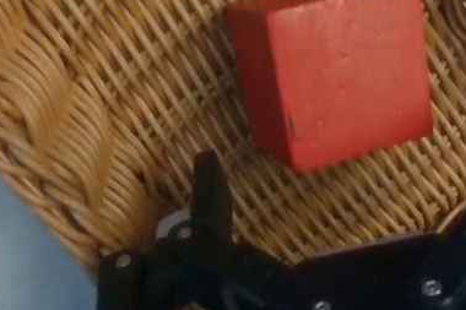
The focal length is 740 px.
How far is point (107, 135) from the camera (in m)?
0.260
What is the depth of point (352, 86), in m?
0.231
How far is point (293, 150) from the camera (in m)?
0.232
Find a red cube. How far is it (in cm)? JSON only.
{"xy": [331, 53], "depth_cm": 22.6}
